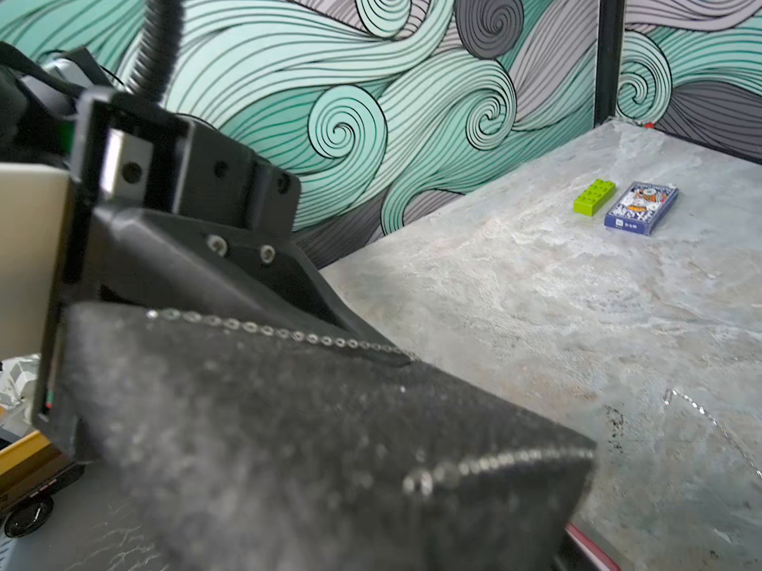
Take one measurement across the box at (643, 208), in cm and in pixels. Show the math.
Real size ≈ 6.5 cm
Endpoints: (623, 193), (659, 220)
Apparent size = √((659 - 623)² + (220 - 193)²) = 45 px
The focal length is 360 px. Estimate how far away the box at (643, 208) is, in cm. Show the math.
Depth = focal length × real size / apparent size = 360 × 6.5 / 45 = 52.0 cm
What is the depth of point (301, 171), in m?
0.647
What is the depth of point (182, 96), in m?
0.531
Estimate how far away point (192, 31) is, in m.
0.499
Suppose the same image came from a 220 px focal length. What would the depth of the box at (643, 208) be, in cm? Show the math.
Depth = focal length × real size / apparent size = 220 × 6.5 / 45 = 31.8 cm
